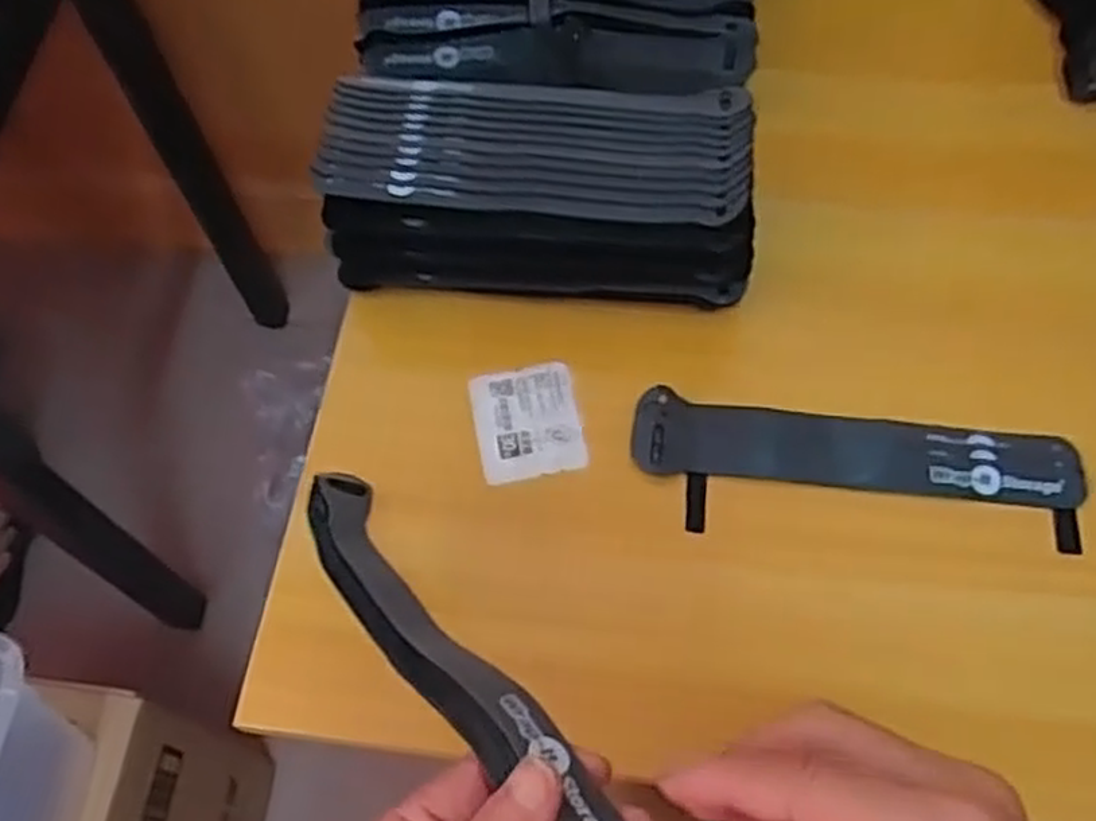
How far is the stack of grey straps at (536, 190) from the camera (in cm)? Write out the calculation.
Opposite edges: (314, 184), (751, 198)
True size ≈ 21.6 cm
Apparent size = sqrt((751 - 314)^2 + (198 - 184)^2) = 437 px
Focal length ≈ 970 px
Distance = focal length * true size / apparent size = 970 * 21.6 / 437 = 47.9 cm
